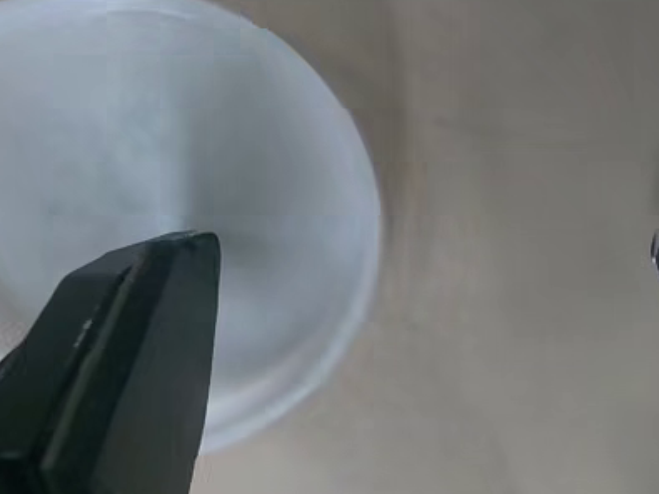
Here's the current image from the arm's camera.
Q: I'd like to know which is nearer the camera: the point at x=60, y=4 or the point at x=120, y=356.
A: point at x=120, y=356
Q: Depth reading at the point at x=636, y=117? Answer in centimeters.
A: 9.9
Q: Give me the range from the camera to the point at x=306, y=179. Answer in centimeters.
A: 9.9
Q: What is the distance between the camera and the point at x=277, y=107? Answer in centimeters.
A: 9.6
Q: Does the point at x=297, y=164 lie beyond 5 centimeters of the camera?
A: Yes
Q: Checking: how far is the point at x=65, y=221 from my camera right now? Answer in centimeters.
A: 10.0
